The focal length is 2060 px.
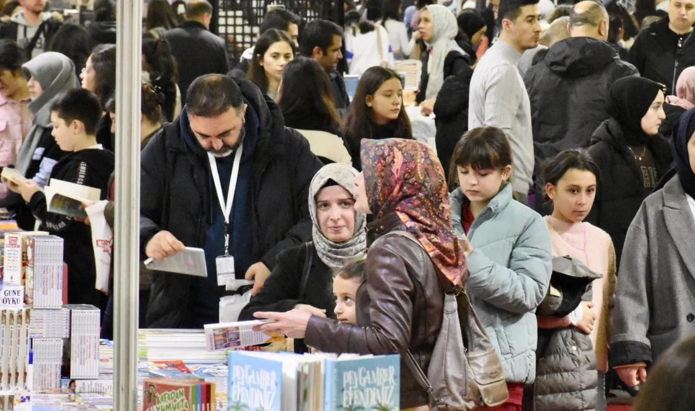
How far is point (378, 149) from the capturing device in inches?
205

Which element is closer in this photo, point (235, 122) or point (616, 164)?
point (235, 122)

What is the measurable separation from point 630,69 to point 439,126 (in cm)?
132

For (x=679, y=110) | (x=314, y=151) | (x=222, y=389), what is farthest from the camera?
(x=679, y=110)

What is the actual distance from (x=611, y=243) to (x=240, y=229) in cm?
173

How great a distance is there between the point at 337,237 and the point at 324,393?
9.61 ft

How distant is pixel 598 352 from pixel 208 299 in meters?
1.59

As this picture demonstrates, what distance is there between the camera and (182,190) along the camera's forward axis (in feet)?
24.0

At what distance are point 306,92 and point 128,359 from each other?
515 cm

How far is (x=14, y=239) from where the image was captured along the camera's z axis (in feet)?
20.1

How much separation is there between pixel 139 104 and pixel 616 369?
3020 millimetres

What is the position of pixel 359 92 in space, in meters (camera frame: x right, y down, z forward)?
(0.06, -0.55, 10.04)

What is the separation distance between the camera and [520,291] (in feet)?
22.1

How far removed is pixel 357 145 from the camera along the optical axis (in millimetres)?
9931

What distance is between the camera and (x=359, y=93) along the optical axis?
394 inches

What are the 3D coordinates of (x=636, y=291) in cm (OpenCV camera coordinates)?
(96, 28, 681)

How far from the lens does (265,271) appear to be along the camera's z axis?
23.4ft

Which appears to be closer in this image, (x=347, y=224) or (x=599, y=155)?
(x=347, y=224)

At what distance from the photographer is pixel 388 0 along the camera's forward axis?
2448 cm

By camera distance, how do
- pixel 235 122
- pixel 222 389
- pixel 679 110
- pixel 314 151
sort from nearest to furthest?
pixel 222 389
pixel 235 122
pixel 314 151
pixel 679 110

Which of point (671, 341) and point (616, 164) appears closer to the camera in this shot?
point (671, 341)

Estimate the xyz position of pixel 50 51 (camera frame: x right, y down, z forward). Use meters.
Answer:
(-1.64, -0.85, 11.42)

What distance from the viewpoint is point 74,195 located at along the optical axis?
25.3 feet
